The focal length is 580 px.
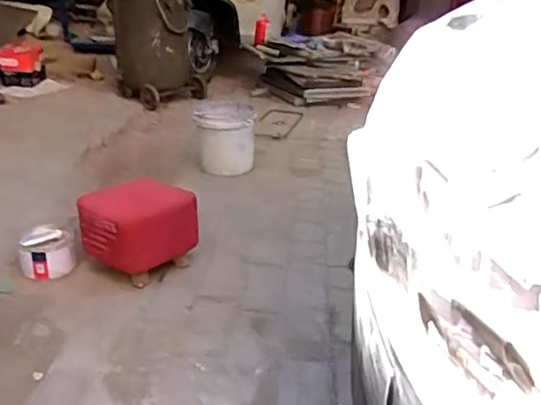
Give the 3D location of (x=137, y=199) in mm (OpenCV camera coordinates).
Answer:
(-331, -6, 1429)

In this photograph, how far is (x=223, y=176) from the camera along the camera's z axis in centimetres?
222.4

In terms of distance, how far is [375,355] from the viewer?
0.660 m

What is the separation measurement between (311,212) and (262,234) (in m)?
0.260

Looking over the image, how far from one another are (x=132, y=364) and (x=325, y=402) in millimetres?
423

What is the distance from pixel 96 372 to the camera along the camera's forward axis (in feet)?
3.954

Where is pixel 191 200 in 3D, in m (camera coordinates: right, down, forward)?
(-0.200, -0.004, 1.466)

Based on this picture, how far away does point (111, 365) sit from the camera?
1.239 metres

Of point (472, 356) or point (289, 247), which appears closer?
point (472, 356)

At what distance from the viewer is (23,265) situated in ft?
4.985

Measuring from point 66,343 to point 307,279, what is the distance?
634mm

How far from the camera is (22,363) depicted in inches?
48.77

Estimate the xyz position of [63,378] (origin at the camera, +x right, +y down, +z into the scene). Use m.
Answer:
(-0.436, 0.371, 1.202)

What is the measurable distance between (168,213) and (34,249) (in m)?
0.391

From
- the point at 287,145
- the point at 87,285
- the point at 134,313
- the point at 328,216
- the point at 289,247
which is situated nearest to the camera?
the point at 134,313

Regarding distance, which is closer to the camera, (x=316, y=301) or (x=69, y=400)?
(x=69, y=400)

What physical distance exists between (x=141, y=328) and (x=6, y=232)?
673 millimetres

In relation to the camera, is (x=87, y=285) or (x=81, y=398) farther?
(x=87, y=285)

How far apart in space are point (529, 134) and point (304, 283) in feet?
2.921

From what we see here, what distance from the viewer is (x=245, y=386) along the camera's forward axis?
3.941 ft

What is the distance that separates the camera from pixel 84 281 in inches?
60.13

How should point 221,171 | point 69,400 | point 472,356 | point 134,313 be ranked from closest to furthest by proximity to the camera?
point 472,356, point 69,400, point 134,313, point 221,171

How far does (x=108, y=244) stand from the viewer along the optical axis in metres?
1.463
